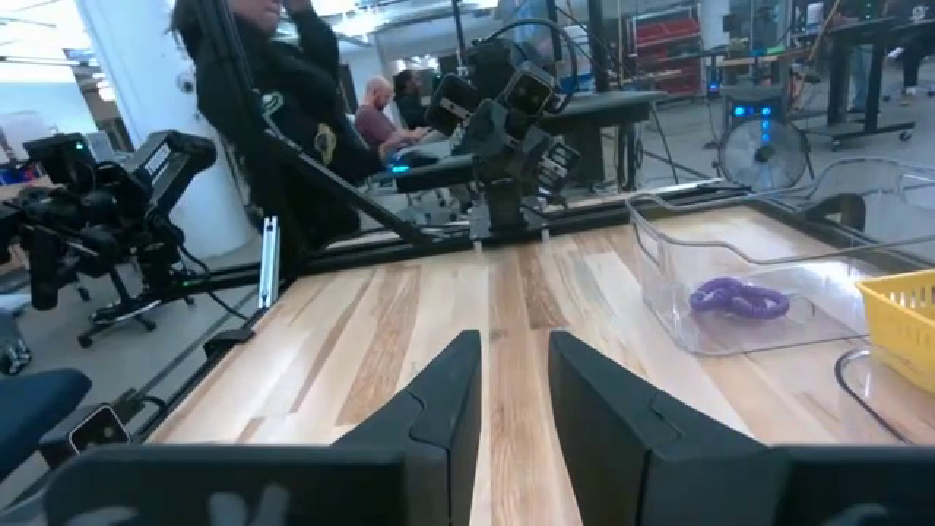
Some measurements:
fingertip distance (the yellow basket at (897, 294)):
38.6 cm
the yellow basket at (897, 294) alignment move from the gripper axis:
right by 30.4 cm, down by 8.6 cm
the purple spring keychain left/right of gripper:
right
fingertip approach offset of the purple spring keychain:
29.9 cm
